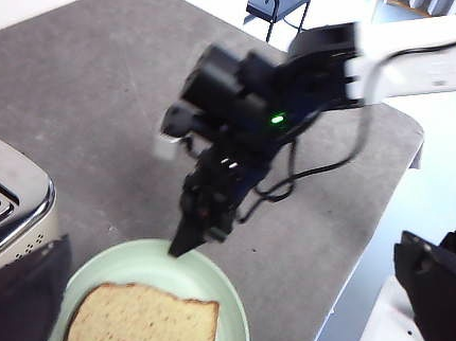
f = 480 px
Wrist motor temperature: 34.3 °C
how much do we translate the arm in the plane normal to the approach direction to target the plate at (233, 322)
left: 0 in, down: 12 in
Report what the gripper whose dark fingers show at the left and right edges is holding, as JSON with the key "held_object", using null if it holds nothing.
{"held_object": null}
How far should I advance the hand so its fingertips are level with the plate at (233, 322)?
13 in
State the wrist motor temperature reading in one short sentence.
The wrist motor temperature is 34.3 °C.
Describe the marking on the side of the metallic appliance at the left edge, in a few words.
Rows of small round holes
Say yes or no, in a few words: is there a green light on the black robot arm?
Yes, a small green light.
